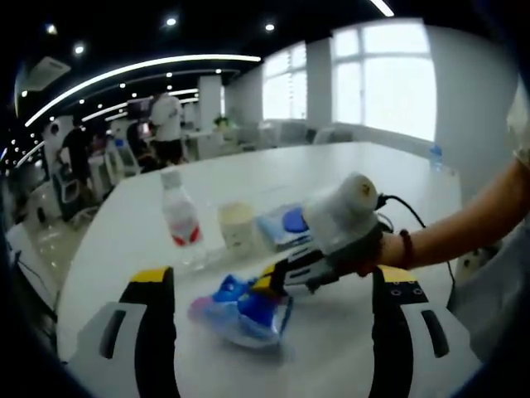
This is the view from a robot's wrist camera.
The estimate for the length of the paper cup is 9.7 centimeters.
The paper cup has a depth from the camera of 29.4 centimeters.
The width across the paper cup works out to 5.4 centimeters.
